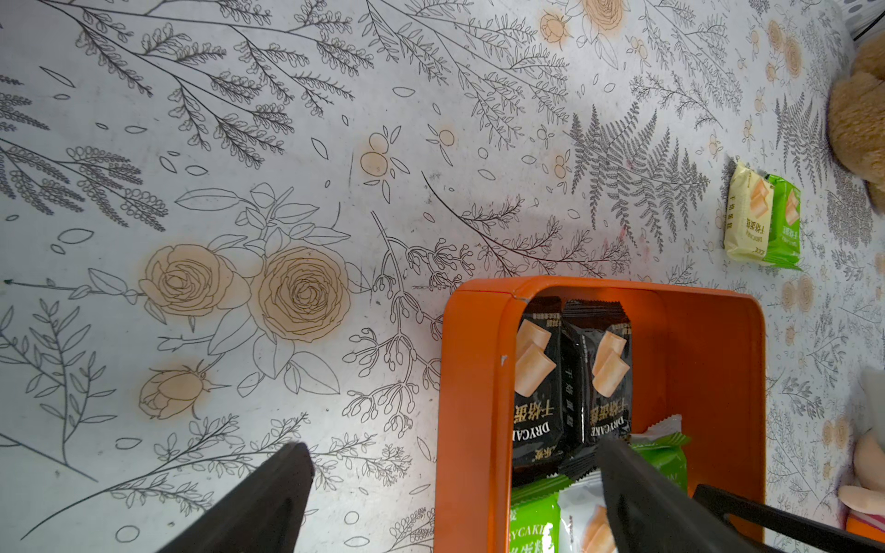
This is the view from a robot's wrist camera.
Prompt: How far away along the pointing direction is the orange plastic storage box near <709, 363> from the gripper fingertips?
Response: About 10.2 cm.

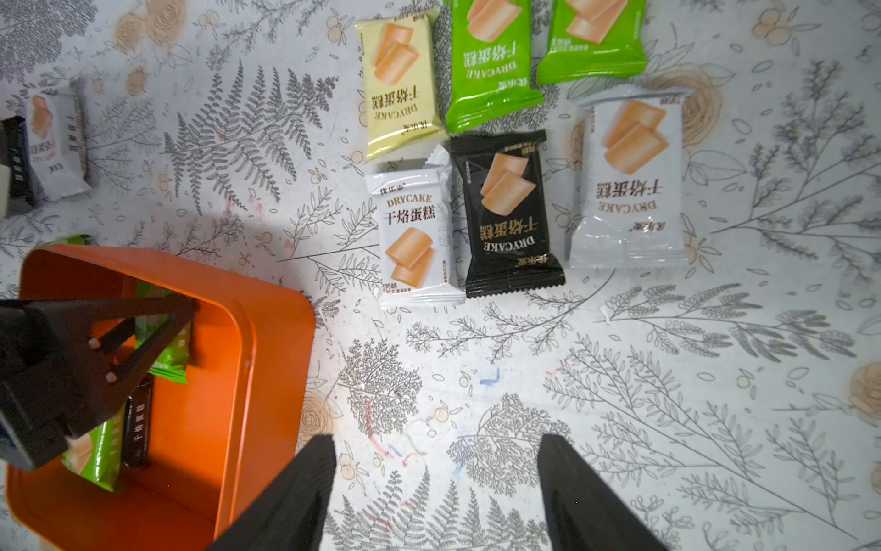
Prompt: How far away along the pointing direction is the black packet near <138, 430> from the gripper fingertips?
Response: About 10.2 cm.

